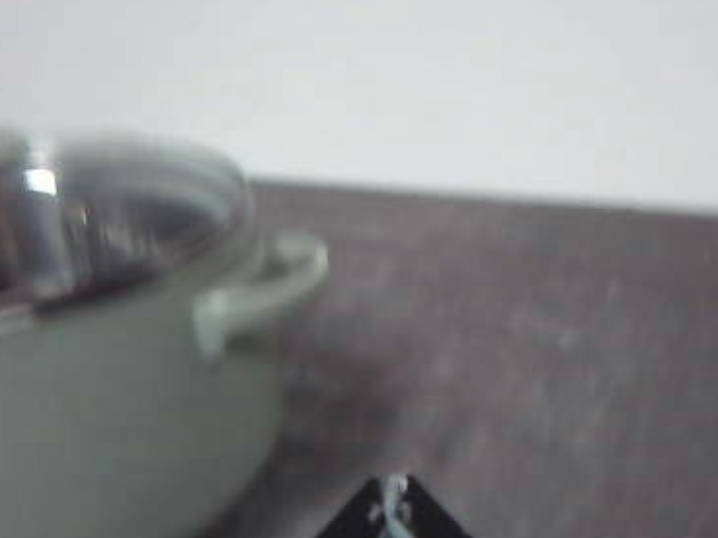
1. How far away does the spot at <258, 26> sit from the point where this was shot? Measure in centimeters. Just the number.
85.4
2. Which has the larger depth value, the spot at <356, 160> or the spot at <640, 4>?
spot at <356, 160>
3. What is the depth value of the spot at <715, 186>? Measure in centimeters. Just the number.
75.6
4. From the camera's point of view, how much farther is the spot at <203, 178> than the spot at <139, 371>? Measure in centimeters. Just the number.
8.7
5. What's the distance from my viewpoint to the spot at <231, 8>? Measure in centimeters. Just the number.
85.5
